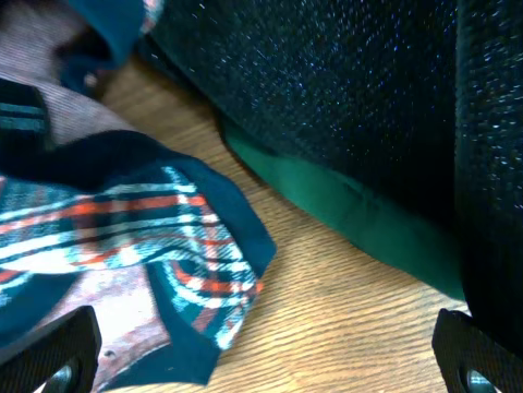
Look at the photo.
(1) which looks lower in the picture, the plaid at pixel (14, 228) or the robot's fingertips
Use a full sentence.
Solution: In the picture, the robot's fingertips appear lower than the plaid at pixel (14, 228).
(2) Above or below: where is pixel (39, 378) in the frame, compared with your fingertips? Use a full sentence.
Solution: Pixel (39, 378) appears below the fingertips in the frame.
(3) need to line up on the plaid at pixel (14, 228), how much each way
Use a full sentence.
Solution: The lateral and vertical move bringing the gripper in line with the plaid at pixel (14, 228) is 9.8 cm left and 0.5 cm up.
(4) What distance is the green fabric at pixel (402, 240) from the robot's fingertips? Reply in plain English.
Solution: Straight-line range from the fingertips to the green fabric: 8.5 cm.
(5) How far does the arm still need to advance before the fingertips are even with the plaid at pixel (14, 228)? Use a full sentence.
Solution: In the gripper's forward direction, the gap from the tips to the plaid at pixel (14, 228) measures 4.3 cm.
